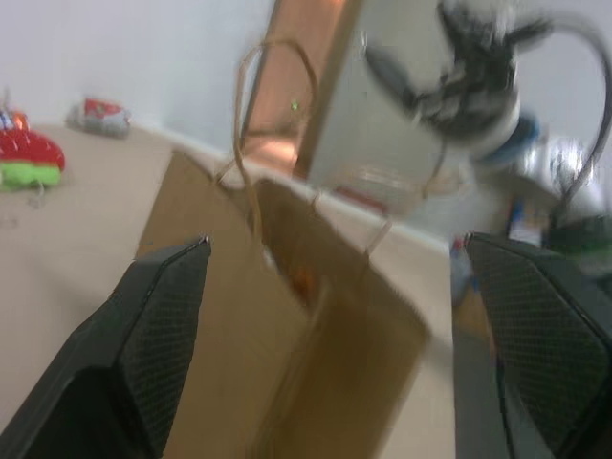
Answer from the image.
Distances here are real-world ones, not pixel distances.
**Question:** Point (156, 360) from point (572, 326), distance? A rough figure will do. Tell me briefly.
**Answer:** Point (156, 360) and point (572, 326) sit about 3 in from each other.

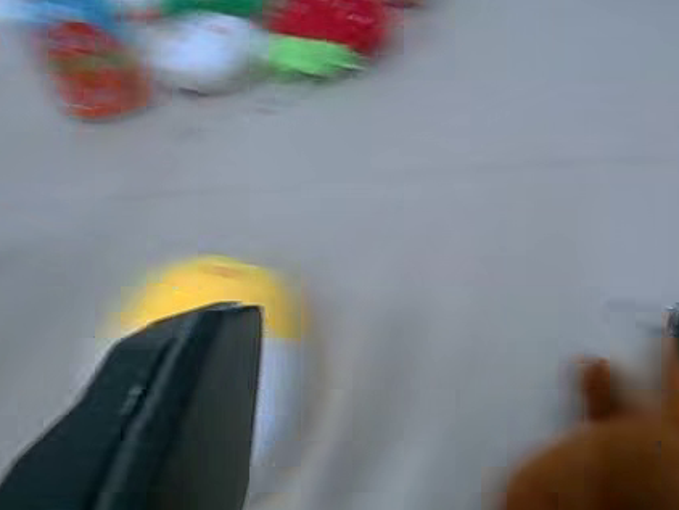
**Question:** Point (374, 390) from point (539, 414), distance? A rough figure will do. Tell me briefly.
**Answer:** Point (374, 390) and point (539, 414) sit about 2 in from each other.

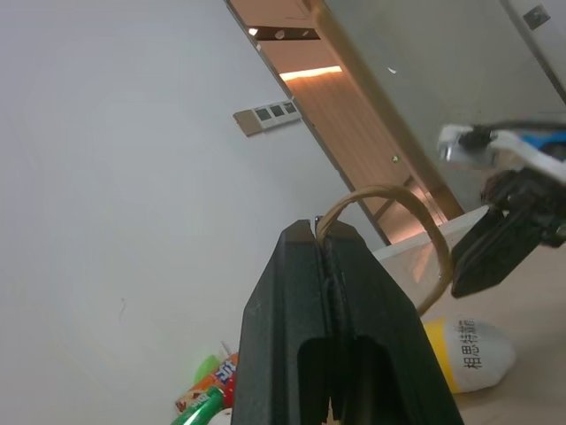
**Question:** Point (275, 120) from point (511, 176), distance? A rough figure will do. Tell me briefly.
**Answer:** Point (275, 120) and point (511, 176) sit about 44 in from each other.

